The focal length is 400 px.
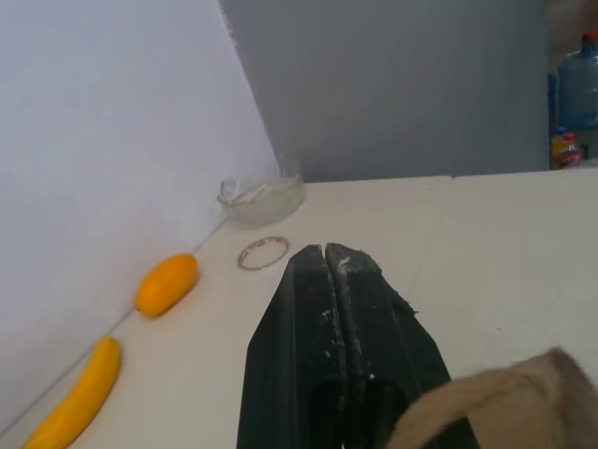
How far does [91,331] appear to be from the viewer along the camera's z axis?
0.545 m

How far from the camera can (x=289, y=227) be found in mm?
646

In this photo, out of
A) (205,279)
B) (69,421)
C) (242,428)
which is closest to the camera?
(242,428)

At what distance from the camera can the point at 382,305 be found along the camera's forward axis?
0.070 meters

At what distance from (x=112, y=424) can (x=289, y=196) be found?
16.51 inches

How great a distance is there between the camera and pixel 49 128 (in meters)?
0.494

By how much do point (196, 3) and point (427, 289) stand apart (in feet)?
1.988

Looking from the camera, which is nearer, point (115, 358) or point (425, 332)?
point (425, 332)

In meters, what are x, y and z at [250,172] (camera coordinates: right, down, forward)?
(-0.098, -0.106, 0.806)

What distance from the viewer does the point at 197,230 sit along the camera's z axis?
0.695 metres

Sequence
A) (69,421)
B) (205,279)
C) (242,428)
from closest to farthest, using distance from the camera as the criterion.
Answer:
(242,428) < (69,421) < (205,279)

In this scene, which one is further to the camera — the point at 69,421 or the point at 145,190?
the point at 145,190

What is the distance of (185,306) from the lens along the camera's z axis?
55.7 cm

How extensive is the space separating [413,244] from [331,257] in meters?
0.438

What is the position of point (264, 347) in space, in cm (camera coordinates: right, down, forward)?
(-0.6, 2.0, 6.5)

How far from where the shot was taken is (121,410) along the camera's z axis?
430mm

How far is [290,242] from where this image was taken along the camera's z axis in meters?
0.604

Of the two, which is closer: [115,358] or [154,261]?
[115,358]

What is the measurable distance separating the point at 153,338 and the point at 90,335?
102mm

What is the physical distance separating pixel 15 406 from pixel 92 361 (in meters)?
0.110

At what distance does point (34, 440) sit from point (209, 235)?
394 millimetres

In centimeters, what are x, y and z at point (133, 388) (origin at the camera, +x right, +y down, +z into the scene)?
(-19.2, 19.1, 45.3)

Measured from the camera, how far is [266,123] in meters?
0.829
